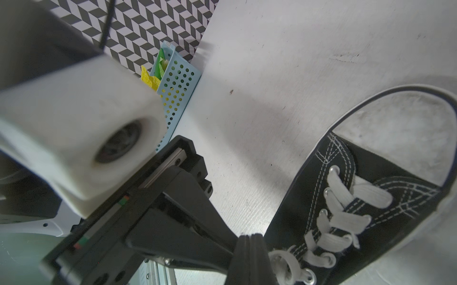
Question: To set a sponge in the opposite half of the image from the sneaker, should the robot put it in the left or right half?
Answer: left

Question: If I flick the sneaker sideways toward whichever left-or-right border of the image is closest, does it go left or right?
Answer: right

